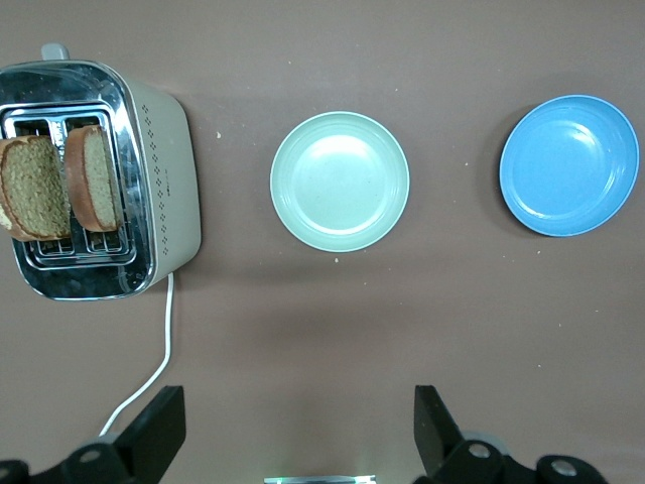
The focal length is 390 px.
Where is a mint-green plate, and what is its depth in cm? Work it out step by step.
Position in the image: (340, 180)
Opposite edges: (290, 231), (390, 132)
Size in pixels = √((390 - 290)² + (231 - 132)²) = 141 px
Physical size ≈ 20.0 cm
Distance = focal length × physical size / size in pixels = 390 × 20.0 / 141 = 55.3 cm
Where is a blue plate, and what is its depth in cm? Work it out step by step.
Position in the image: (569, 164)
Opposite edges: (569, 95), (569, 236)
Size in pixels = 236 - 95 = 141 px
Physical size ≈ 20.0 cm
Distance = focal length × physical size / size in pixels = 390 × 20.0 / 141 = 55.3 cm
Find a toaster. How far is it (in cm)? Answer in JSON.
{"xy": [161, 171], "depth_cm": 44.8}
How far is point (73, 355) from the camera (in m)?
0.636
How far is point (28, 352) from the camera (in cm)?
63.5
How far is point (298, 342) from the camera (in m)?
0.630
